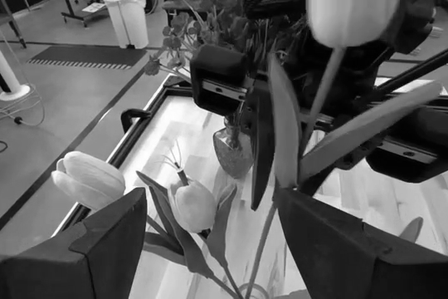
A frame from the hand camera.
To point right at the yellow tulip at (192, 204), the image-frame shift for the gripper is down.
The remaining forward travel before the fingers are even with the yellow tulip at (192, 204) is 6 cm.
